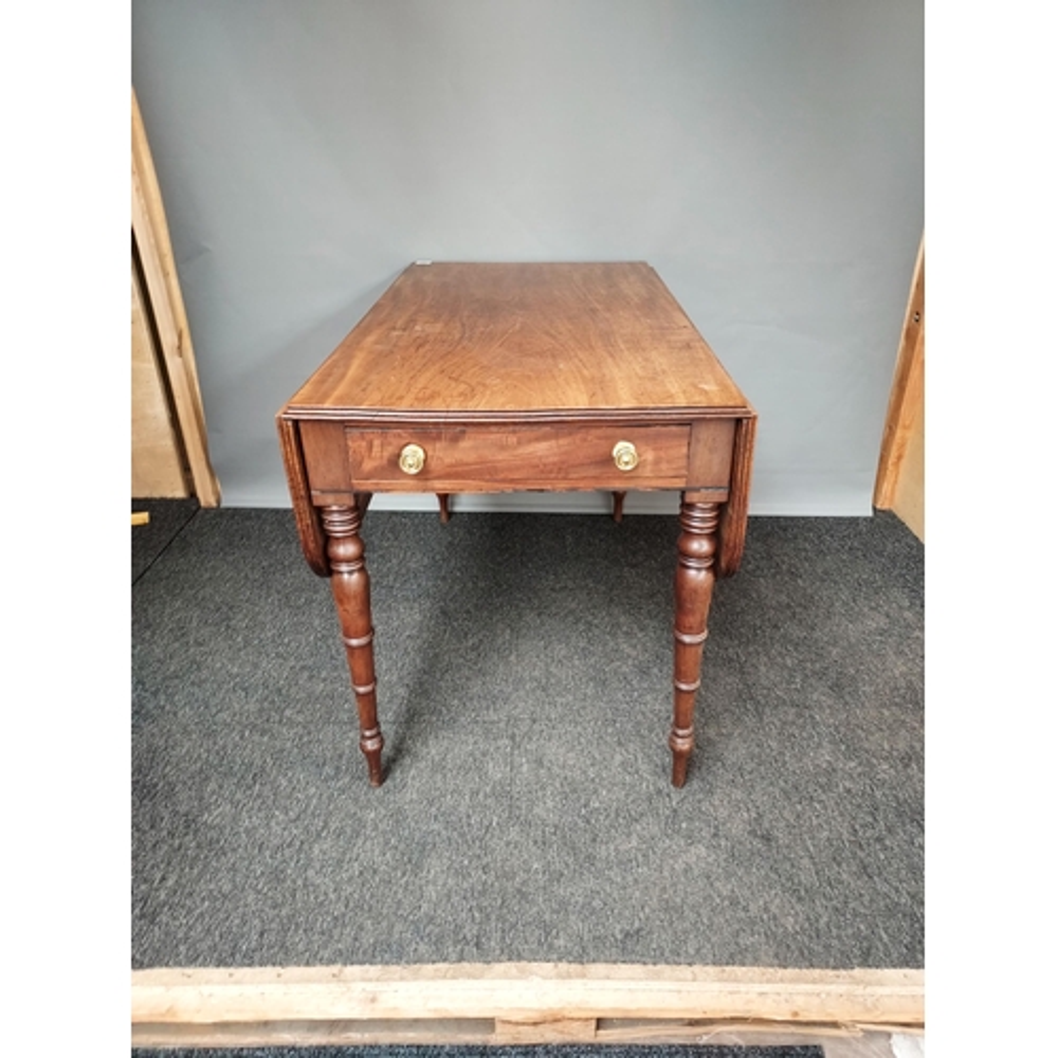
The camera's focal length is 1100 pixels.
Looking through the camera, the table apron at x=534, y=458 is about 1.36 m away.
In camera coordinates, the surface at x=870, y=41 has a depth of 1.91 m.
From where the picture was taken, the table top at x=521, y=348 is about 1.54 m away.
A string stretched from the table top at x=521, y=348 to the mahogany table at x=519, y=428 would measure 0.23 m.
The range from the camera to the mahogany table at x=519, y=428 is 1.35 m.
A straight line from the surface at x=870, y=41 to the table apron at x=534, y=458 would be 1.10 m long.
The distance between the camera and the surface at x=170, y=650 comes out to 1.89 m.
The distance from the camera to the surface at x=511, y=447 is 1.36 m.
